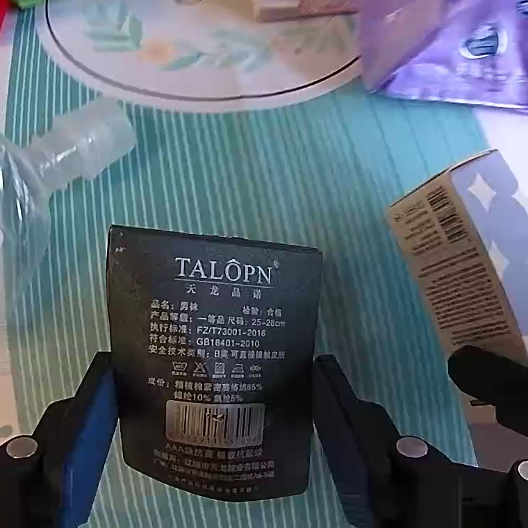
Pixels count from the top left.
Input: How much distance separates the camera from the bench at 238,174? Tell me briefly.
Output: About 0.162 m.
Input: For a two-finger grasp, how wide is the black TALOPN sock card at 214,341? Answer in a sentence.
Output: I'd estimate 0.054 m.
